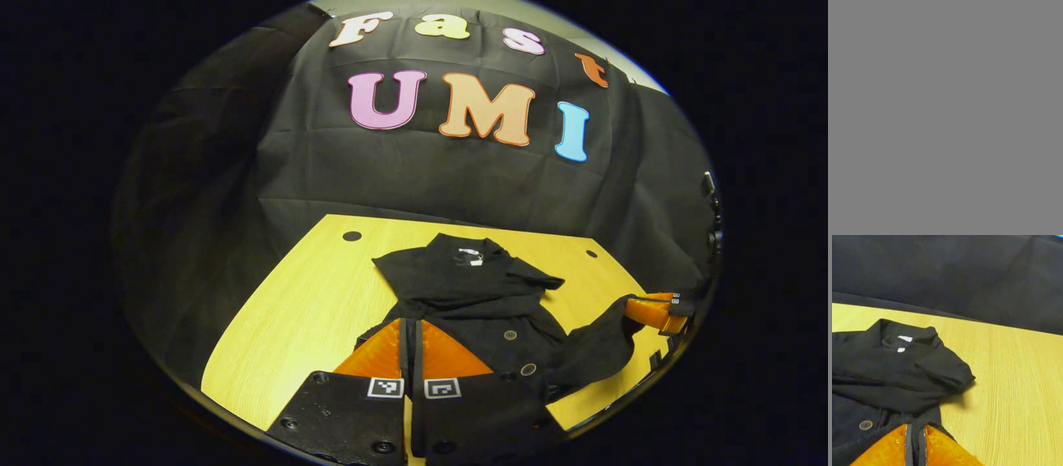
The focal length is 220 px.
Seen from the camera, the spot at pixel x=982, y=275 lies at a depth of 28 inches.
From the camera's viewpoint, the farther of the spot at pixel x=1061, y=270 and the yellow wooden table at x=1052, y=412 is the spot at pixel x=1061, y=270.
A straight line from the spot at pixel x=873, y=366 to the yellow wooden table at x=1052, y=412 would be 14 inches long.
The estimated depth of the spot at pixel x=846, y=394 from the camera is 14 inches.
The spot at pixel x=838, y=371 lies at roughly 14 inches from the camera.
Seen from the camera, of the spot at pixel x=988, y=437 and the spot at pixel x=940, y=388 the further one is the spot at pixel x=940, y=388.
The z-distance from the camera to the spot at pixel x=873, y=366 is 15 inches.
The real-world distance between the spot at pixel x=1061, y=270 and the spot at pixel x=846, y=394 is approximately 30 inches.
